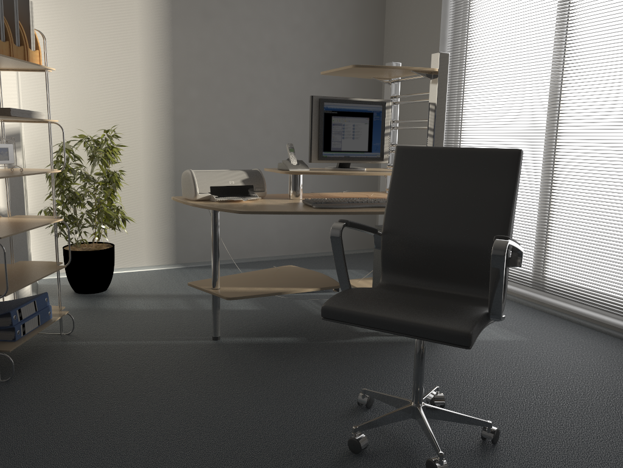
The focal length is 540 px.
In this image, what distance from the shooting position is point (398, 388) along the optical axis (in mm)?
2360

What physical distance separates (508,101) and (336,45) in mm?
1705

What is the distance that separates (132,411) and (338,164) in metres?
1.82

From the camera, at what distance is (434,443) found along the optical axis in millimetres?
1782

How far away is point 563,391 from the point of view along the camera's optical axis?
237 centimetres

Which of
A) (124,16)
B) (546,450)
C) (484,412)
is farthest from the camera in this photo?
(124,16)

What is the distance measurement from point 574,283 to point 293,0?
3.12 meters

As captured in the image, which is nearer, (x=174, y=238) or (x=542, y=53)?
(x=542, y=53)

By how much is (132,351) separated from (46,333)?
1.88 ft

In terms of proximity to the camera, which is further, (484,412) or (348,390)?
(348,390)

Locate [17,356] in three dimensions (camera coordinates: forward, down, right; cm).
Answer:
(261, 59, -142)

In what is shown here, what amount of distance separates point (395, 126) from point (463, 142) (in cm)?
95

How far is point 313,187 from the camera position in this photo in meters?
4.91

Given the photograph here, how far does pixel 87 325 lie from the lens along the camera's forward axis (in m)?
3.05

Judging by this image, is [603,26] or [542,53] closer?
[603,26]

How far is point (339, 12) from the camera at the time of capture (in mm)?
4744

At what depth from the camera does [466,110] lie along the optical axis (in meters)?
4.33

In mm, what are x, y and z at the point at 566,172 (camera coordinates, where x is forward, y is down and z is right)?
(3391, -388, 1600)

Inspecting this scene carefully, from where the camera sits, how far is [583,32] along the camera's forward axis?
337 cm

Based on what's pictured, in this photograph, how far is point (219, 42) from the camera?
4.33 metres

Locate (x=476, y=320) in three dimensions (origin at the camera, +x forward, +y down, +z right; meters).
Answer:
(1.60, 0.25, 0.49)

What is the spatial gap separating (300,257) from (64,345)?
249cm

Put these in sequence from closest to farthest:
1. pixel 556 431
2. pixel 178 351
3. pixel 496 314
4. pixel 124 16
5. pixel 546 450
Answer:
pixel 496 314, pixel 546 450, pixel 556 431, pixel 178 351, pixel 124 16
